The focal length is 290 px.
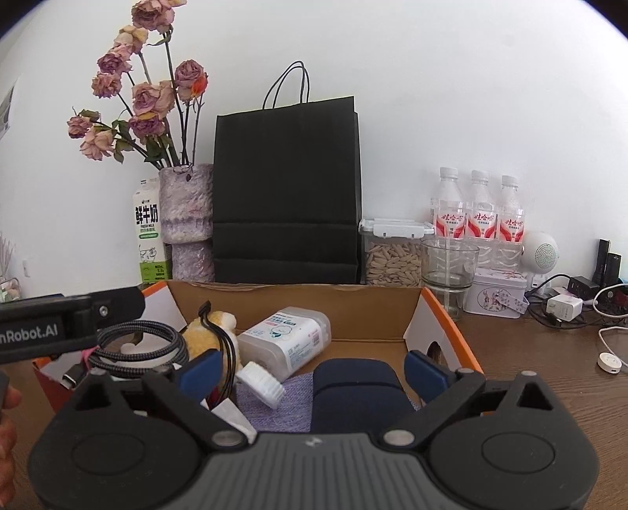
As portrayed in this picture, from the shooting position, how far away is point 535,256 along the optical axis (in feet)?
1.37

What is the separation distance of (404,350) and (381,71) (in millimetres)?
500

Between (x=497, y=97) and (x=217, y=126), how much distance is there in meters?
0.54

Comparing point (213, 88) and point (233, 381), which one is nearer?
point (233, 381)

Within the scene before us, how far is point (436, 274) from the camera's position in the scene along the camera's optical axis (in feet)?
1.30

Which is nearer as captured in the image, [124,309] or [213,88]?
[124,309]

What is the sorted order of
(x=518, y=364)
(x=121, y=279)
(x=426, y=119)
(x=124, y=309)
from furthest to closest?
1. (x=121, y=279)
2. (x=426, y=119)
3. (x=518, y=364)
4. (x=124, y=309)

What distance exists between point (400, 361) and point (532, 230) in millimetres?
423

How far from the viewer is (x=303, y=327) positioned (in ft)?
0.93

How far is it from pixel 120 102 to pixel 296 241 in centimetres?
70.3

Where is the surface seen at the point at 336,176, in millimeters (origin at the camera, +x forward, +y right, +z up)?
(417, 32, 160)

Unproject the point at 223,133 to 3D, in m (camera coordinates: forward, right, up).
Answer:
(0.447, -0.161, 0.264)

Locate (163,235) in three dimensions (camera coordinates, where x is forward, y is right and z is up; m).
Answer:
(0.515, -0.299, 0.094)

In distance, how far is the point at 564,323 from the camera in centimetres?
34.6

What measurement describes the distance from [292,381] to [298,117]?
15.16 inches

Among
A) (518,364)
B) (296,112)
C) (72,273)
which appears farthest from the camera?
(72,273)

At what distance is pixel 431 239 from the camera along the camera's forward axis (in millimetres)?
411

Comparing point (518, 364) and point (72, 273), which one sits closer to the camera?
point (518, 364)

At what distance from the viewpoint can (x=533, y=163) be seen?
0.42 meters

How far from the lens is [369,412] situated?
0.17 metres

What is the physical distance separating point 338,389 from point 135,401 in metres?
0.15

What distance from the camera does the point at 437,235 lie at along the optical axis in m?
0.45

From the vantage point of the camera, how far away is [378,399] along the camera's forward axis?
18.1 cm
